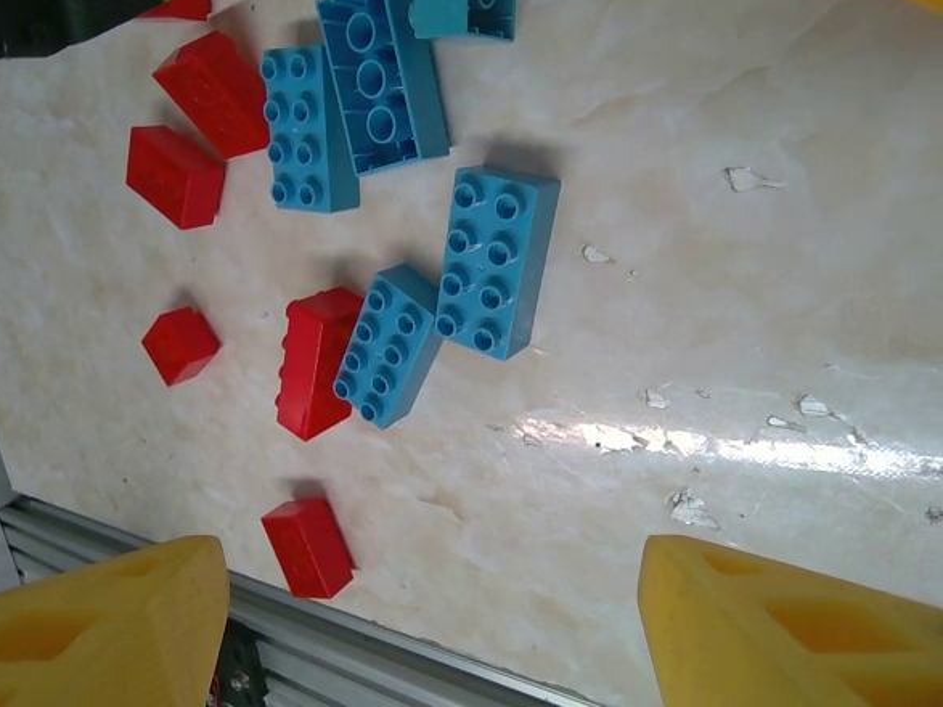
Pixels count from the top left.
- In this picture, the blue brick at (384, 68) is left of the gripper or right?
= left
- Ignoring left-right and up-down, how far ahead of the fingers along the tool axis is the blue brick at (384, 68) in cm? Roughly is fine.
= 17
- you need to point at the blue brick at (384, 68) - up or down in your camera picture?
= up
